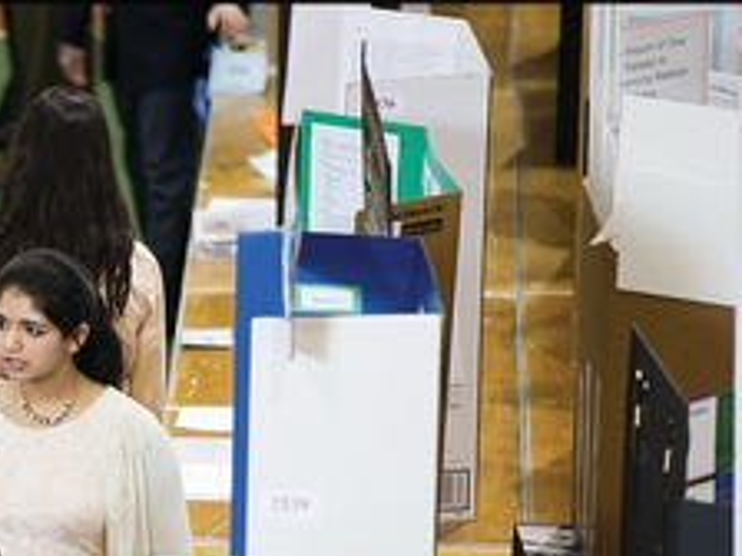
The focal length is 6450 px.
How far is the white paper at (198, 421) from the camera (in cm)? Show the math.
Edge pixels: (173, 419), (232, 420)
Real size ≈ 13.4 cm
Apparent size = sqrt((232 - 173)^2 + (420 - 419)^2) = 59 px
Distance from the camera = focal length * real size / apparent size = 6450 * 13.4 / 59 = 1464.9 cm
